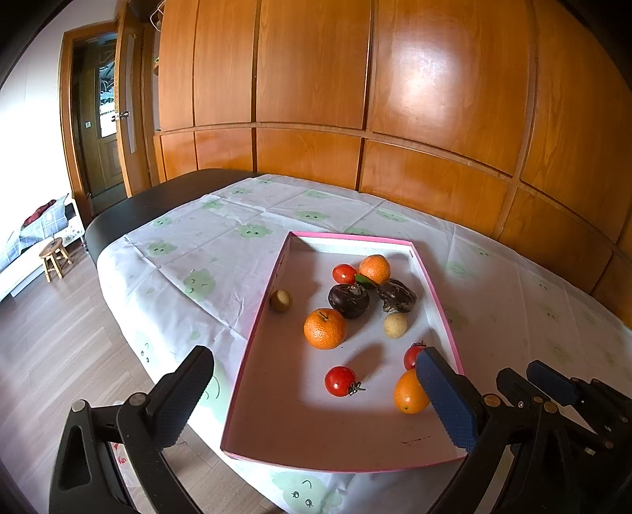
Question: Which is closest to the camera between point (183, 140) and point (307, 146)?
Answer: Point (307, 146)

Question: Is point (170, 259) nearer to the camera than point (162, 197), or the other way round?
Answer: Point (170, 259)

Question: Of point (448, 168) and point (153, 110), which sits deeper in the scene?
Answer: Point (153, 110)

Question: Need depth of point (175, 178) from the camera. Use metres. Roughly is fine.
Answer: Roughly 0.70 m

